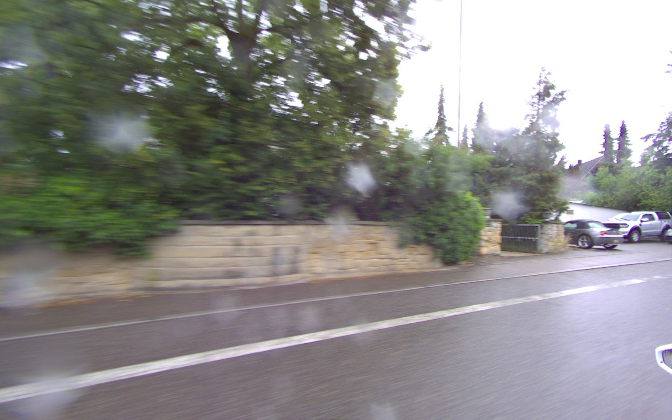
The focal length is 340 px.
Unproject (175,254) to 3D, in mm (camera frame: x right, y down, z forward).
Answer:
(-2744, 679, 5806)

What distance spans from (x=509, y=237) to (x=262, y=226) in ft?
49.5

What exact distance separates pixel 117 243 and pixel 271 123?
3287 mm

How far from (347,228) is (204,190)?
3078 mm

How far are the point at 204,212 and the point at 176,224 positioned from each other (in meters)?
0.49

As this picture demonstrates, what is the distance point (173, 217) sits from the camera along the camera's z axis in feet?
18.8

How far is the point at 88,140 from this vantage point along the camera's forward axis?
18.6ft

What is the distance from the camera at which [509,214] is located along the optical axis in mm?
16202

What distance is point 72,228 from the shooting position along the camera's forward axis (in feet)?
16.5

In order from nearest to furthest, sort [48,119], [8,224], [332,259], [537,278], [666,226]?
[8,224]
[48,119]
[332,259]
[537,278]
[666,226]

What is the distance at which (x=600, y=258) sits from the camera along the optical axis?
36.7 ft

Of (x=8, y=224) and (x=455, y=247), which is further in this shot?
(x=455, y=247)

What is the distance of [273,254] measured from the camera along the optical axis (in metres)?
6.52

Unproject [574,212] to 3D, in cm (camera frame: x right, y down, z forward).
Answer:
(1780, -1, 2594)

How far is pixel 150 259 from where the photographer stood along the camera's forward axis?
5.71 meters

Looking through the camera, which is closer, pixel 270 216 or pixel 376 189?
pixel 270 216

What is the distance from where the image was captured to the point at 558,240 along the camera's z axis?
1482 cm

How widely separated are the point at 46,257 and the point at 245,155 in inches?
133

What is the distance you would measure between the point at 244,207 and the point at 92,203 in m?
2.31

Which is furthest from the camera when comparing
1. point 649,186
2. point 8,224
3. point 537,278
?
point 649,186

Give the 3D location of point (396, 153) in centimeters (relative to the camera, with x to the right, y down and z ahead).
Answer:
(125, -123, 749)

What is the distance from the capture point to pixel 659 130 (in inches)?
1025

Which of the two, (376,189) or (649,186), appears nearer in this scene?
(376,189)
